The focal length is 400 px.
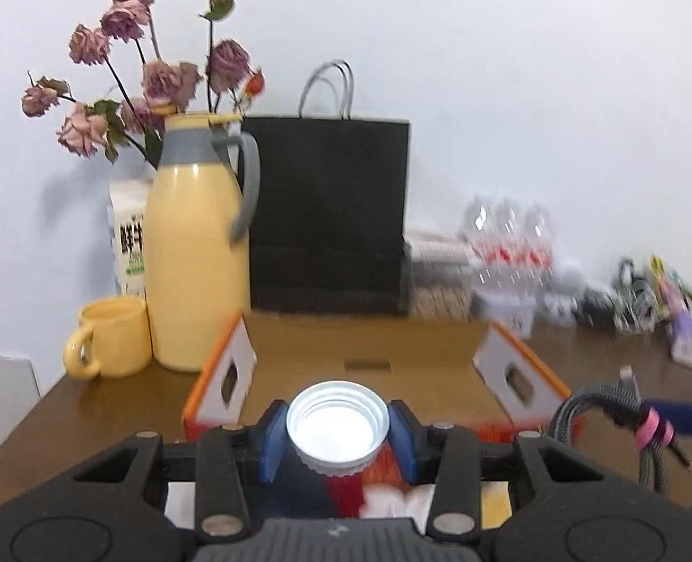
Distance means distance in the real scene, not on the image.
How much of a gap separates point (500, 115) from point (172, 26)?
63.3cm

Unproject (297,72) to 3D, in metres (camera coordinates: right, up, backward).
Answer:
(-0.082, 0.366, -0.622)

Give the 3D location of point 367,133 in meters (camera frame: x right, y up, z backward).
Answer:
(0.032, 0.216, -0.555)

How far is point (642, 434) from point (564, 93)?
0.746m

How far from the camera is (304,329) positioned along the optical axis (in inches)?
19.03

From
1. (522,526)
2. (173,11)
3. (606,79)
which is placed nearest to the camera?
(522,526)

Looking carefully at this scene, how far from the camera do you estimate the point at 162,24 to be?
0.569m

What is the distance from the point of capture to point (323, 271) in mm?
604

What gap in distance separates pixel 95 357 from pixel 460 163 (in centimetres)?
66.5

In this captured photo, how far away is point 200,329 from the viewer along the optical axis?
0.454 meters

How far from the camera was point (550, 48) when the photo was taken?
628 mm

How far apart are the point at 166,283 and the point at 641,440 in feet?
1.553

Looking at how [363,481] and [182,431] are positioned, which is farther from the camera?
[182,431]

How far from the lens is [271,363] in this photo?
0.491 m

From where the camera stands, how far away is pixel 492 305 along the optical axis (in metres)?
0.616

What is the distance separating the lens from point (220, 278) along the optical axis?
1.485 ft

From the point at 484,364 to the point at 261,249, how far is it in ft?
1.181

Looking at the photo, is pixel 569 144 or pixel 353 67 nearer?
pixel 353 67

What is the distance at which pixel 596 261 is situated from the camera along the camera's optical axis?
759 millimetres

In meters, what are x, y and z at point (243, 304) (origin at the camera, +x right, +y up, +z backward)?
(-0.130, -0.029, -0.493)

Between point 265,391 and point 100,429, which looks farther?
point 265,391

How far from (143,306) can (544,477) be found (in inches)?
19.83

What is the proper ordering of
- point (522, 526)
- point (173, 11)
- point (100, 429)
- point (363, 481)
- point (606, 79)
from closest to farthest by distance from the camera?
point (522, 526), point (363, 481), point (100, 429), point (173, 11), point (606, 79)
